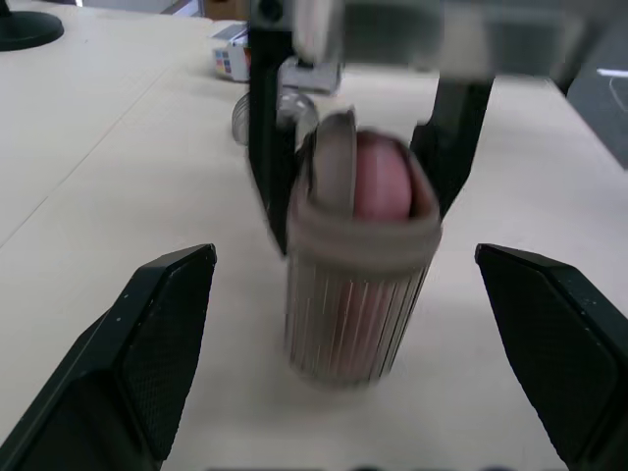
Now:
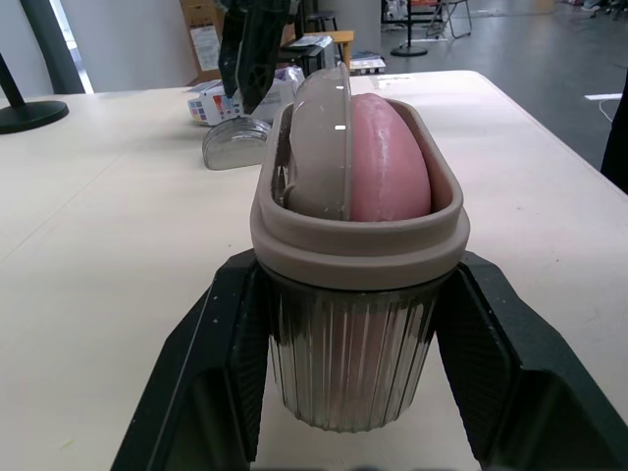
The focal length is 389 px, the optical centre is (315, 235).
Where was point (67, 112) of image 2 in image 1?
[62, 31]
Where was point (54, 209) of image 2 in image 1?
[64, 174]
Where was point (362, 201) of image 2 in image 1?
moved
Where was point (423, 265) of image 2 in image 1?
on the gripper
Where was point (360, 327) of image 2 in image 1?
on the gripper
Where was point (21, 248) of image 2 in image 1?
[31, 226]
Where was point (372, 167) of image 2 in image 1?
moved
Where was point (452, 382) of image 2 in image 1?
on the gripper
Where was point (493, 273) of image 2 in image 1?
on the gripper
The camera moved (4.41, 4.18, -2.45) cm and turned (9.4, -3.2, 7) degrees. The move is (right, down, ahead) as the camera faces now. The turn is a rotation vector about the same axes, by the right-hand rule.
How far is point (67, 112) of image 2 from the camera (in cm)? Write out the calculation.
In image 1: (62, 31)
Lens distortion: small
With the camera's turn undone = (62, 31) rotated by (-9.4, 3.2, -7) degrees = (89, 139)
Parallax in y = 139 - 112 = 27 px
Pixels from centre = 139 - 235 = -96 px
Depth = (focal length * move down - pixels from centre * move ahead) / parallax = (389 * 4.18 - (-96) * (-2.45)) / 27 = (1626.02 - 235.2) / 27 = 1390.82 / 27 = 51.5 cm
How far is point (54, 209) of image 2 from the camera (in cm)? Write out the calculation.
In image 1: (64, 174)
Lens distortion: small
With the camera's turn undone = (64, 174) rotated by (-9.4, 3.2, -7) degrees = (94, 268)
Parallax in y = 268 - 209 = 59 px
Pixels from centre = 268 - 235 = 33 px
Depth = (focal length * move down - pixels from centre * move ahead) / parallax = (389 * 4.18 - 33 * (-2.45)) / 59 = (1626.02 - (-80.85)) / 59 = 1706.87 / 59 = 28.9 cm
